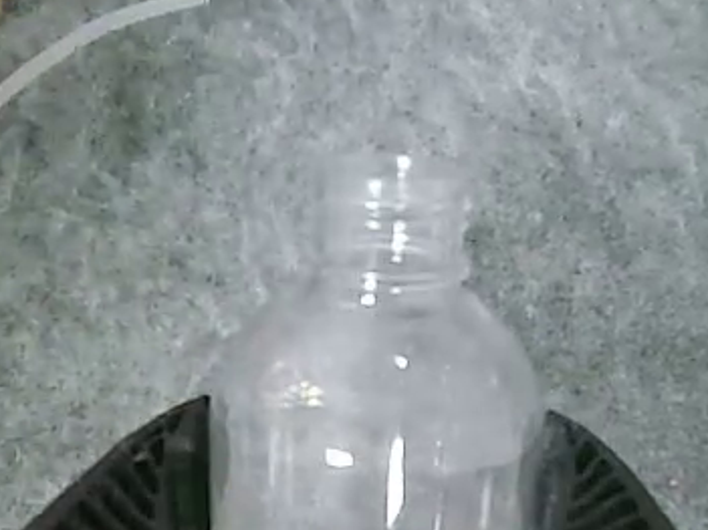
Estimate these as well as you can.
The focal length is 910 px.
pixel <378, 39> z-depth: 17.8 cm
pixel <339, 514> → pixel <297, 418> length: 1.5 cm
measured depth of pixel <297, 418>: 12.8 cm
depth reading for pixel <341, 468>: 12.7 cm
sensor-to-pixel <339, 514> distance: 12.8 cm
